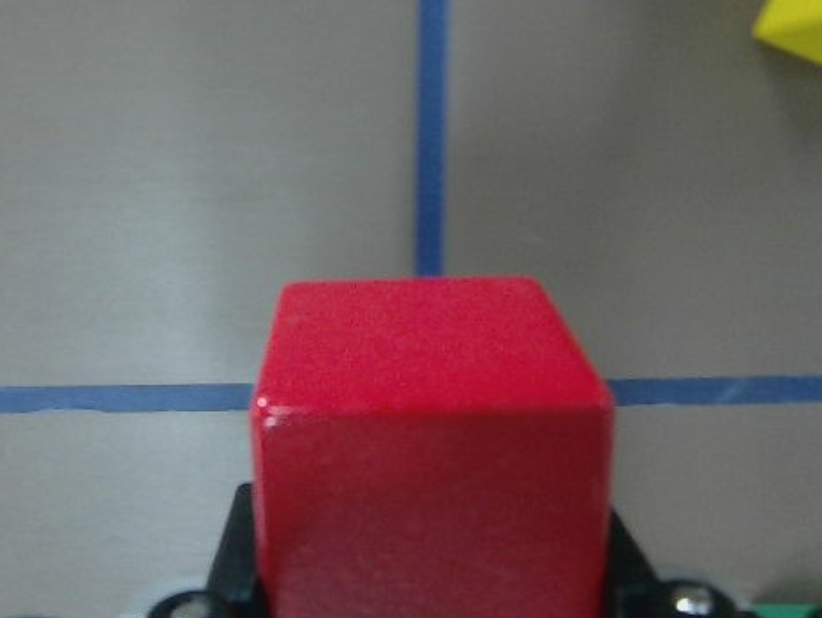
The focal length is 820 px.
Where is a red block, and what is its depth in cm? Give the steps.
Pixel: (434, 414)
Edges: (254, 465), (609, 465)
Size in pixels = 609 - 254 = 355 px
Physical size ~ 5.1 cm
Depth = focal length * physical size / size in pixels = 820 * 5.1 / 355 = 11.8 cm
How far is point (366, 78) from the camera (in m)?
0.281
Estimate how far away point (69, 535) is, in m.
0.313
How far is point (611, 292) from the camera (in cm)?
28.8
